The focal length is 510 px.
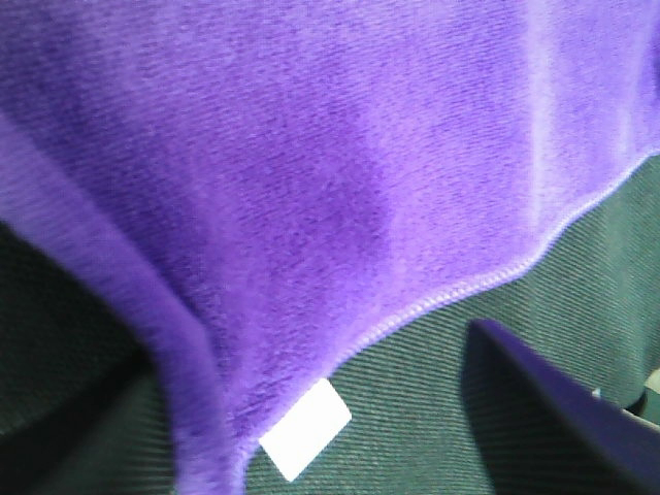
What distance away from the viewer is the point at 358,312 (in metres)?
0.141

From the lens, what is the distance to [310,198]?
0.122 metres

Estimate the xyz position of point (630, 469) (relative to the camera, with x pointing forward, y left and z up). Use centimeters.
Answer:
(6.3, -3.7, -3.0)

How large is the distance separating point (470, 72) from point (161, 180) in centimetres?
9.0

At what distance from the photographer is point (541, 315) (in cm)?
20.3

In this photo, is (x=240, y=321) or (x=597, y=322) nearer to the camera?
(x=240, y=321)

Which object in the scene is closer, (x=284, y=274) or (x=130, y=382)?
(x=130, y=382)

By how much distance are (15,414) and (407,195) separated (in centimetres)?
10.1

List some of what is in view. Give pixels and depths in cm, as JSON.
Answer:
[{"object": "white tag", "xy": [305, 427], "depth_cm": 14.2}]

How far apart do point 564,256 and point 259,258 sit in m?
0.137

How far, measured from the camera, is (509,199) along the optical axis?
16.7 cm

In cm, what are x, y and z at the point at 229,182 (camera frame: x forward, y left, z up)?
(10.8, 2.1, 0.9)

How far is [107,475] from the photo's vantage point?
0.245 feet

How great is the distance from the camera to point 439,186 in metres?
0.147

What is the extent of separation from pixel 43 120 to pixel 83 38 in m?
0.015

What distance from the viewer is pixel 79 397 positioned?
0.084 meters

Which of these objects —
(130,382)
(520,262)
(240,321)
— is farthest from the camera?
(520,262)

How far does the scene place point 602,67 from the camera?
17.9cm
